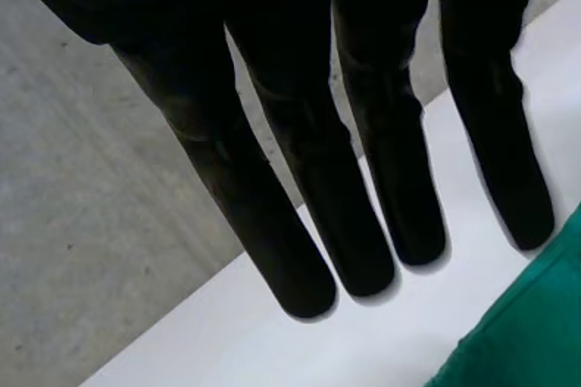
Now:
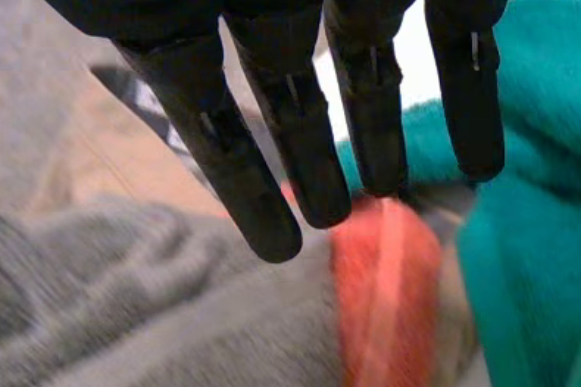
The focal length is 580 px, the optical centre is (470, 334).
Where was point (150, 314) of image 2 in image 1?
out of view
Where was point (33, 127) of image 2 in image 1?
out of view
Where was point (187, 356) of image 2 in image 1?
out of view
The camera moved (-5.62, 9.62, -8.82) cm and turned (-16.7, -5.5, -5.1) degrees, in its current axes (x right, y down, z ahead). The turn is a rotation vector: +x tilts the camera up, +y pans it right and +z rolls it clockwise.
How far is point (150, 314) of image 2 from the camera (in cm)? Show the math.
In image 1: out of view, so can't triangulate
Estimated depth ≈ 22.1 cm
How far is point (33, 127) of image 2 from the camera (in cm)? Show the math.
In image 1: out of view, so can't triangulate
Estimated depth ≈ 48.5 cm
